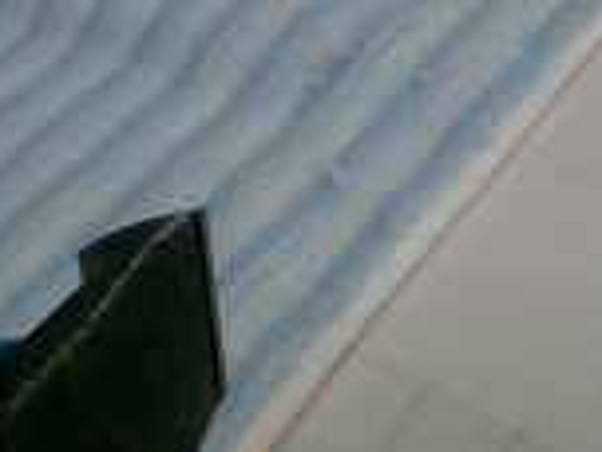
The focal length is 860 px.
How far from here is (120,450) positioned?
82mm

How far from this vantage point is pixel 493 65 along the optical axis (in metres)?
0.213

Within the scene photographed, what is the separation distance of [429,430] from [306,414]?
0.024m

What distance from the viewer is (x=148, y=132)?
22.7cm

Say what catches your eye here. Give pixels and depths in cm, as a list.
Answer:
- towel [29,61]: 25.8 cm

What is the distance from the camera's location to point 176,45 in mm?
248

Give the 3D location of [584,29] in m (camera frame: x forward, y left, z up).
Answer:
(0.213, -0.073, 0.051)

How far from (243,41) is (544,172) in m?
0.096

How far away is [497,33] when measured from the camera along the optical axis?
0.721 feet

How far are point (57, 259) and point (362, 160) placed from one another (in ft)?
0.231

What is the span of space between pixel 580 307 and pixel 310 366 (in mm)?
54

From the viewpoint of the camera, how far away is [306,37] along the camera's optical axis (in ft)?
0.777

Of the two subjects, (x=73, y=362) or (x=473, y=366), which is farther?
(x=473, y=366)

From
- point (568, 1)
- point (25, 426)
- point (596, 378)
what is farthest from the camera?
point (568, 1)

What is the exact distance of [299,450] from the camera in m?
0.161

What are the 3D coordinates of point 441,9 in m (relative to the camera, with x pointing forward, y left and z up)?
(0.231, -0.038, 0.059)

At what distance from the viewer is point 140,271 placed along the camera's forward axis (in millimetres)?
89

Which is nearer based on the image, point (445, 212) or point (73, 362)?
point (73, 362)
